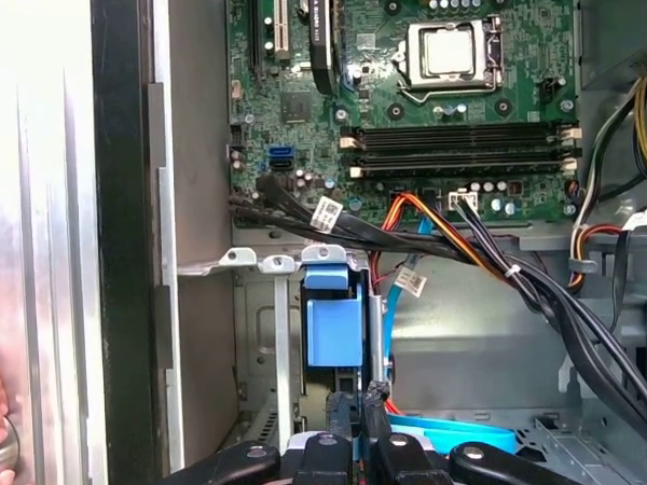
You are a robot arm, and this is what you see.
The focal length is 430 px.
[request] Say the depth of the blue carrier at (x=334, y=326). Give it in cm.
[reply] Estimated at 16.7 centimeters.
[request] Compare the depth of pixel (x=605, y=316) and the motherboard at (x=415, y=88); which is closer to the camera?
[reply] Should be pixel (x=605, y=316).
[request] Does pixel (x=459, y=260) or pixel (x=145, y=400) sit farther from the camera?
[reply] It's pixel (x=459, y=260).
